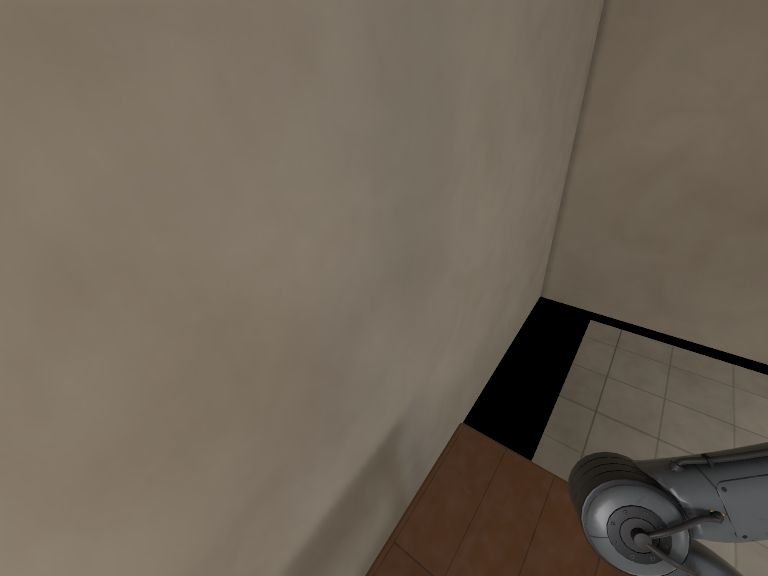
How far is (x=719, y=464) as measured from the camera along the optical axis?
0.350 m

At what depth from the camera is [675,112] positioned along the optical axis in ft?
5.790

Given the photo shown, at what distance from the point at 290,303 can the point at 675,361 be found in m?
2.618

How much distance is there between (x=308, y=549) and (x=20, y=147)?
112.3cm

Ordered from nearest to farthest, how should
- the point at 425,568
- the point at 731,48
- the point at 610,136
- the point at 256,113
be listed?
the point at 256,113
the point at 425,568
the point at 731,48
the point at 610,136

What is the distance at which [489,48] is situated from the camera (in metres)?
0.950

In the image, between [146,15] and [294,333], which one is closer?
[146,15]

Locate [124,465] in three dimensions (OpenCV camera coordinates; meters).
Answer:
(-0.371, 0.254, 0.486)

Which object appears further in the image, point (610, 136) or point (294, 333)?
point (610, 136)

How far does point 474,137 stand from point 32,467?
45.54 inches

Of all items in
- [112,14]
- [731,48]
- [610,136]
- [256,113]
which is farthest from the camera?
[610,136]

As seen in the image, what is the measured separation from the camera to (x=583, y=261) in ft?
8.088

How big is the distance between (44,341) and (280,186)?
35.2cm

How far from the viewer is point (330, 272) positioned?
0.707m

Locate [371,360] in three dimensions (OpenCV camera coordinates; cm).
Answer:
(-3.5, 20.3, 94.9)

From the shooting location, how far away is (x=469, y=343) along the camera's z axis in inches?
64.66

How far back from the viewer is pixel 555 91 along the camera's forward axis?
1.529 metres

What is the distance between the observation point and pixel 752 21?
1.470 m

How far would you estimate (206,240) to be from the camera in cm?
48.2

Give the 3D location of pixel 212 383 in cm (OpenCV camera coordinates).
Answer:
(-28.3, 15.8, 56.1)

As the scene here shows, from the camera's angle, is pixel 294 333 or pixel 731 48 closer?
pixel 294 333

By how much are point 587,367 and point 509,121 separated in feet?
5.740

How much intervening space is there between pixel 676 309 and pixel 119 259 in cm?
292.8
